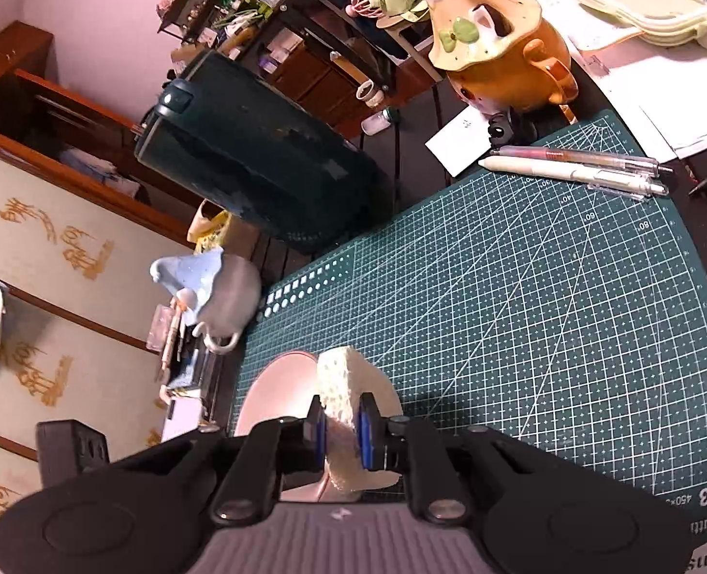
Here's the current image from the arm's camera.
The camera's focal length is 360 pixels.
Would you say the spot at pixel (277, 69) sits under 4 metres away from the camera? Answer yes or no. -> Yes
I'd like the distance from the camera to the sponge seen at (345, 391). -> 0.125 metres.
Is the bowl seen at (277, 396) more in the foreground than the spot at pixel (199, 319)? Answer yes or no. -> Yes
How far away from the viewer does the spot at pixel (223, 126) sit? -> 0.235 metres from the camera.
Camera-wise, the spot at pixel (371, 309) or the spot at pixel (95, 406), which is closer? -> The closer one is the spot at pixel (371, 309).
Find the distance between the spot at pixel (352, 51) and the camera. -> Somewhere near 1.454 metres.
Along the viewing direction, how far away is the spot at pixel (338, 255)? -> About 0.369 metres from the camera.
